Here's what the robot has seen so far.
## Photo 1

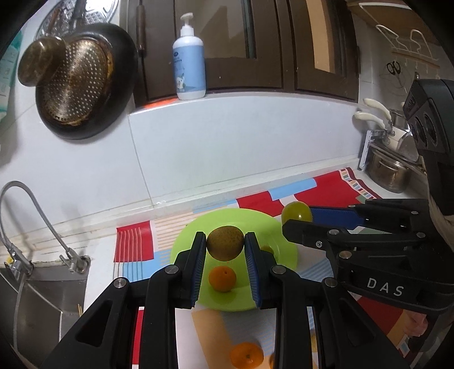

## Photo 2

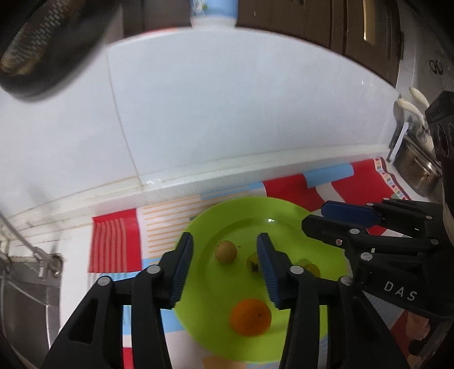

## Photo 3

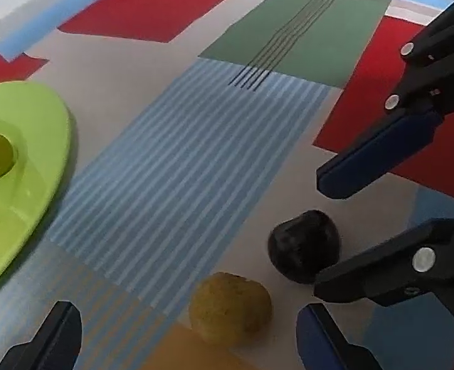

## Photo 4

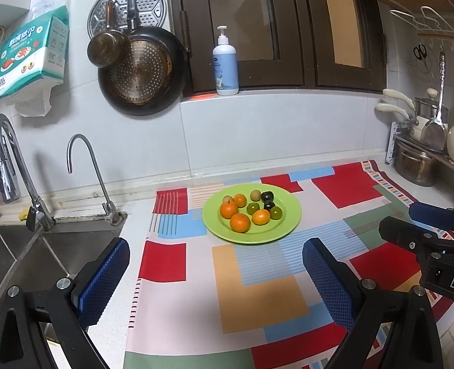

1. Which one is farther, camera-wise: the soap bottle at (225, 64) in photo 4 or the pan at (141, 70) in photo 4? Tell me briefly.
Probably the soap bottle.
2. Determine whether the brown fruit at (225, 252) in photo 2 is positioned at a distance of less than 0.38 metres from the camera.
Yes.
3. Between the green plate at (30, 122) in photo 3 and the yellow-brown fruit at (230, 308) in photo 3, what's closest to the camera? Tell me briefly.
It looks like the yellow-brown fruit is nearer.
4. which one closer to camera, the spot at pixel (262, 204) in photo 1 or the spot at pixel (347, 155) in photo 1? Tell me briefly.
Going with the spot at pixel (262, 204) in photo 1.
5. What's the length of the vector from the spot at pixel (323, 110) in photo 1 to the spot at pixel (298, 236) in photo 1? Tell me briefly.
Around 0.416 metres, point to point.
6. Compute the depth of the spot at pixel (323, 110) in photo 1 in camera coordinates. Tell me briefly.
About 0.375 metres from the camera.
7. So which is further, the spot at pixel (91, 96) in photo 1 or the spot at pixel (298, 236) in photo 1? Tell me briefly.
The spot at pixel (91, 96) in photo 1 is more distant.
